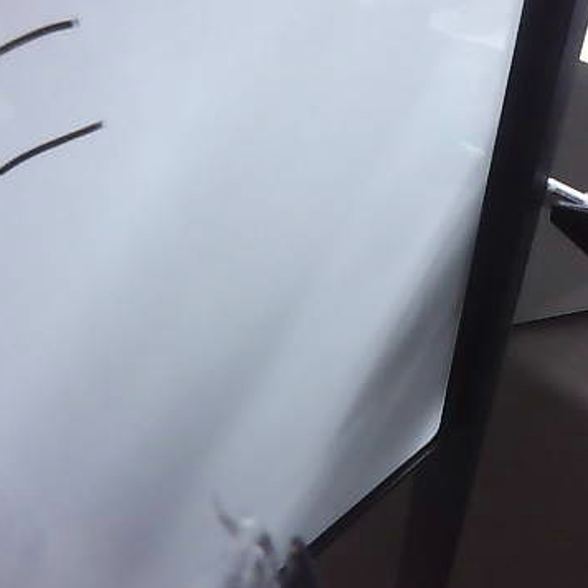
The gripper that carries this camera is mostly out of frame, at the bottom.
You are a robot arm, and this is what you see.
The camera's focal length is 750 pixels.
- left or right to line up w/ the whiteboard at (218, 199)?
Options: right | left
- left
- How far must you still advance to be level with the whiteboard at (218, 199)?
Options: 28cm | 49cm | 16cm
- 16cm
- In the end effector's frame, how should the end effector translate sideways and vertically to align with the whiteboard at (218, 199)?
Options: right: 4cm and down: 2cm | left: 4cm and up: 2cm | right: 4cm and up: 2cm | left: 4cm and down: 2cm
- left: 4cm and down: 2cm
